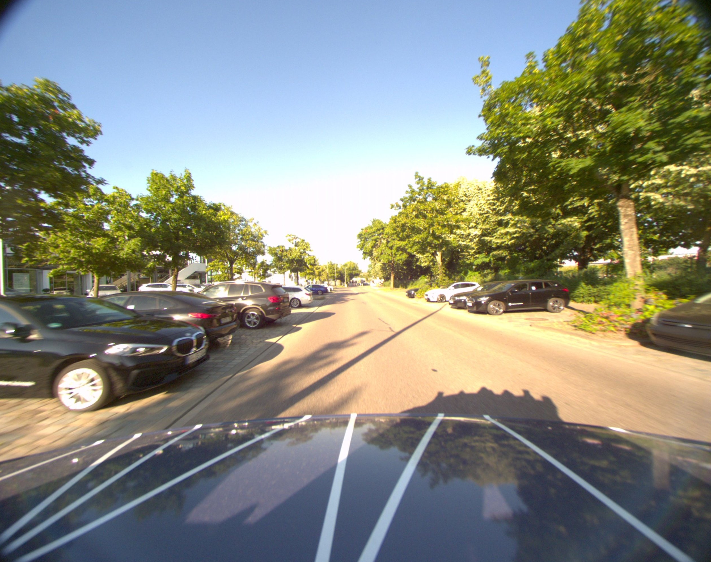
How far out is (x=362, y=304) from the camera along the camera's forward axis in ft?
62.4

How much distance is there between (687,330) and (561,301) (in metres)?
7.34

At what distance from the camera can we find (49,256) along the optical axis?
12.2m

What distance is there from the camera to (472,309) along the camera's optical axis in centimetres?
1244

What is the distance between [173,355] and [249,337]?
4592mm

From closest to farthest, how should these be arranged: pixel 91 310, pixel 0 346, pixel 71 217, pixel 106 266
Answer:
pixel 0 346 → pixel 91 310 → pixel 71 217 → pixel 106 266

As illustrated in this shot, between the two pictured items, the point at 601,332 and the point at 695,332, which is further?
the point at 601,332

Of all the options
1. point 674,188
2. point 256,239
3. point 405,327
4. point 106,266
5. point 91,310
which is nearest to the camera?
point 91,310

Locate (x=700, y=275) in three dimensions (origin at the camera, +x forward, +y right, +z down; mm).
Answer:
(9875, 13120, -198)

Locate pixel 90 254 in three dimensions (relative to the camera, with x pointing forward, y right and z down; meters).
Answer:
(13.30, -13.68, -1.35)

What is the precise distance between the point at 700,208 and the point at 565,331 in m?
9.48

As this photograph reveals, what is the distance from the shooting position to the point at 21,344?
3.15m

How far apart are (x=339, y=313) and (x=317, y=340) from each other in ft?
20.8

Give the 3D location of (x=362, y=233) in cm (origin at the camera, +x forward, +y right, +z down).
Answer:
(4901, 134, -888)

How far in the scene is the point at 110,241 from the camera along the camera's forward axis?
1697 cm

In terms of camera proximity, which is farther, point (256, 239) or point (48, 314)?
point (256, 239)

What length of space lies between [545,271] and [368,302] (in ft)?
42.7

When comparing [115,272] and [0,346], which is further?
[115,272]

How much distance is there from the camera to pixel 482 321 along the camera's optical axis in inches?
435

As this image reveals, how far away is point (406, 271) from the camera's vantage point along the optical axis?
50.1 metres

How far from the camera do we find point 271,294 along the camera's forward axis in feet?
28.8

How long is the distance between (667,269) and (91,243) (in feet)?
93.4

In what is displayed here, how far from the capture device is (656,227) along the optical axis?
13962mm
